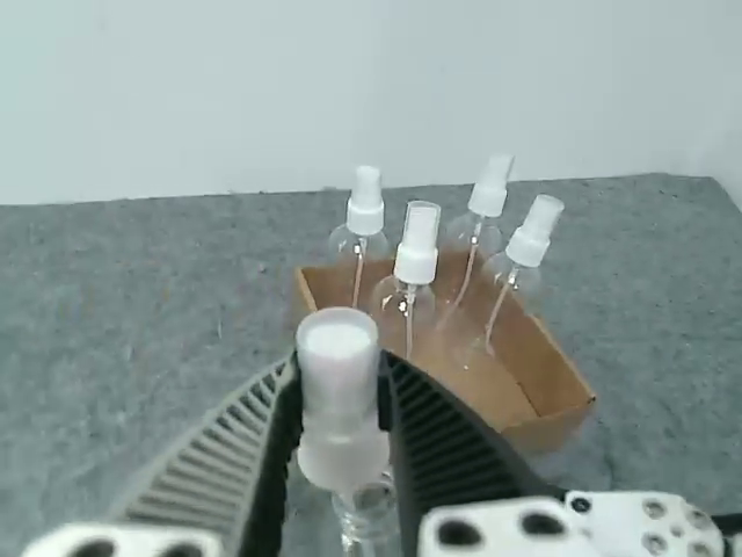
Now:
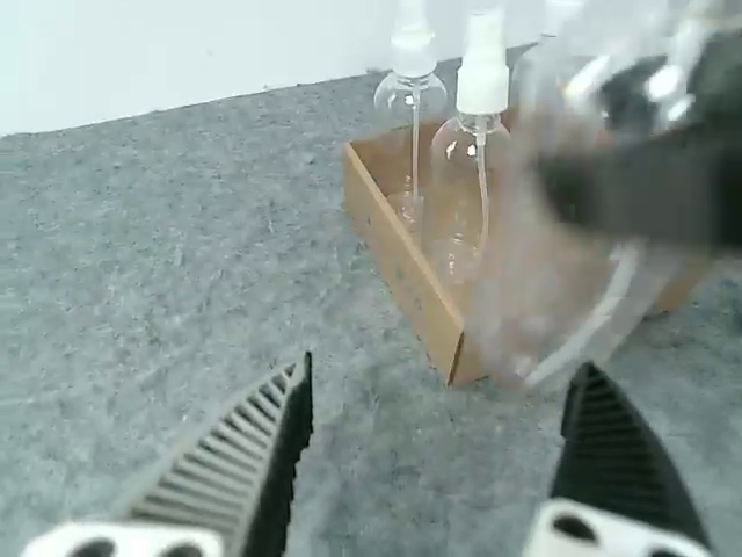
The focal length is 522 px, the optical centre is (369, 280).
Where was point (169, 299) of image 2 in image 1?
[115, 394]
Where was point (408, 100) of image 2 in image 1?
[356, 249]
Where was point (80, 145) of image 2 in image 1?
[45, 224]
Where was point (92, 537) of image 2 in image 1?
on the gripper
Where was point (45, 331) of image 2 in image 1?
out of view
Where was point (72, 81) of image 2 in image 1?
[48, 165]
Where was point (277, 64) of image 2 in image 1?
[244, 174]
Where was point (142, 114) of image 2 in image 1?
[110, 200]
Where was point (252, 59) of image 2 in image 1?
[222, 167]
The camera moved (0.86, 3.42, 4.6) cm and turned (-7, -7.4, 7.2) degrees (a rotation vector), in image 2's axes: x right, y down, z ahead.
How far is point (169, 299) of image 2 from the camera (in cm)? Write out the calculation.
In image 1: (115, 394)
Lens distortion: small
Without the rotation = (115, 394) rotated by (7, 7.4, -7.2) degrees = (209, 349)
Parallax in y = 349 - 299 = 50 px
Pixels from centre = 349 - 280 = 69 px
Depth = (focal length × move down - pixels from centre × move ahead) / parallax = (522 × 3.42 - 69 × 4.6) / 50 = (1785.24 - 317.4) / 50 = 1467.84 / 50 = 29.4 cm
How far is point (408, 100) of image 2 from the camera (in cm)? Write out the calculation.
In image 1: (356, 249)
Lens distortion: small
Without the rotation = (356, 249) rotated by (7, 7.4, -7.2) degrees = (416, 182)
Parallax in y = 182 - 100 = 82 px
Pixels from centre = 182 - 280 = -98 px
Depth = (focal length × move down - pixels from centre × move ahead) / parallax = (522 × 3.42 - (-98) × 4.6) / 82 = (1785.24 - (-450.8)) / 82 = 2236.04 / 82 = 27.3 cm
